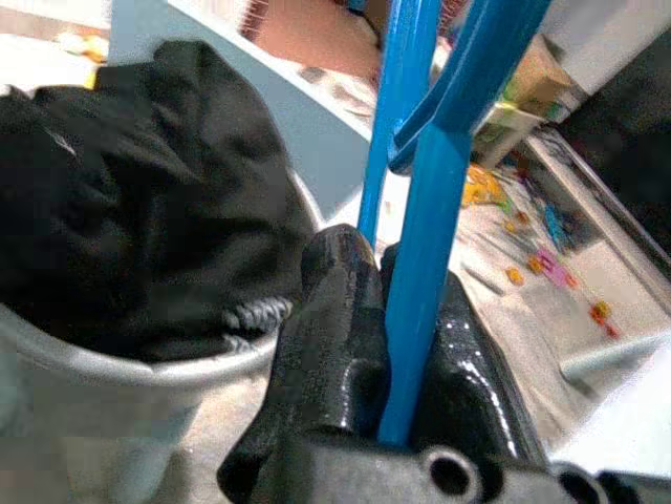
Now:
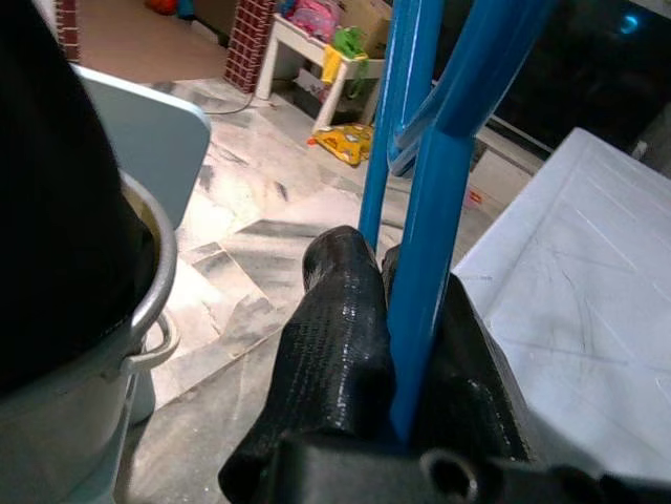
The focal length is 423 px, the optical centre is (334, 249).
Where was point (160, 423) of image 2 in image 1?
hidden
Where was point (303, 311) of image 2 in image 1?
on the gripper
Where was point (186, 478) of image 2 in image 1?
[217, 444]
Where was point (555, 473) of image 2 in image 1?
on the gripper
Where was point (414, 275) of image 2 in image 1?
on the gripper
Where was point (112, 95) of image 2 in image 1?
[308, 104]
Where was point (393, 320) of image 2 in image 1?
on the gripper
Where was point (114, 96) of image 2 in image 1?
[309, 105]
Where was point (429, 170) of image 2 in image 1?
on the gripper
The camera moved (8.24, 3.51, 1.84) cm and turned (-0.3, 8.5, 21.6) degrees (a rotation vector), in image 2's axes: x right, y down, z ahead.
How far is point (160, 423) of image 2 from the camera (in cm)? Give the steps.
In image 1: hidden, so can't triangulate
Depth by eye ≈ 82.0 cm
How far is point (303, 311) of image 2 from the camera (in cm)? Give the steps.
In image 1: it moves with the camera, so can't triangulate
Depth by eye ≈ 6.7 cm
